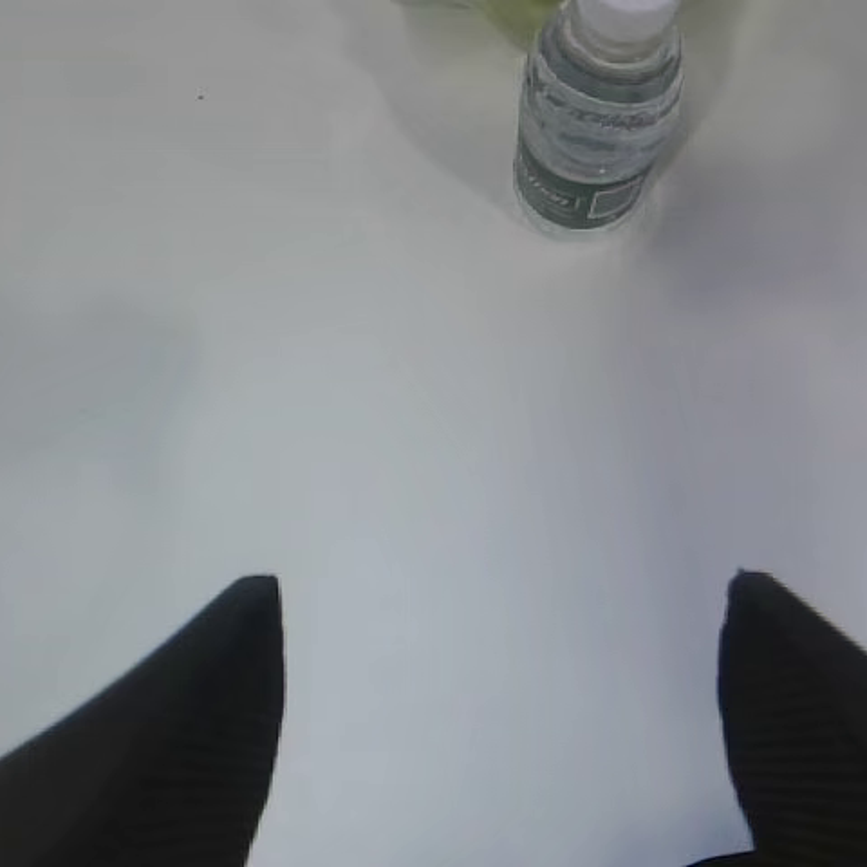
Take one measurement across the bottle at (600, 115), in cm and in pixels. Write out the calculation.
True span ≈ 5.8 cm
Edges: (521, 115), (676, 115)
Apparent span = 676 − 521 = 155 px
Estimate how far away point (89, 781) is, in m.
0.073
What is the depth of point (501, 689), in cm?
40.1
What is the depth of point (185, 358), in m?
0.424
